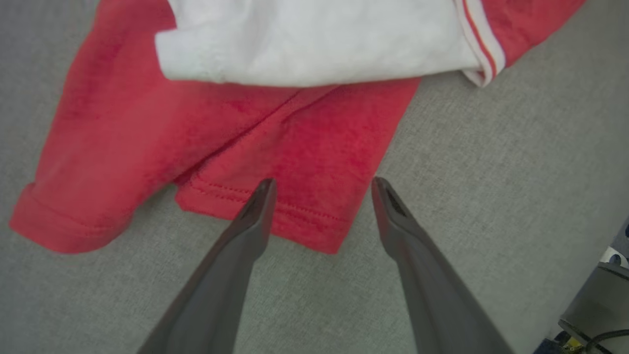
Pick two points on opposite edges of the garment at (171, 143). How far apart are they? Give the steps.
Physical size ≈ 15.9 cm
Edge pixels: (57, 108), (360, 202)
Size in pixels = sqrt((360 - 57)^2 + (202 - 108)^2) = 317 px
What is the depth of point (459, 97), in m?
0.126
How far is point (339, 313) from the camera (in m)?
0.133
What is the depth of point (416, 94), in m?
0.125
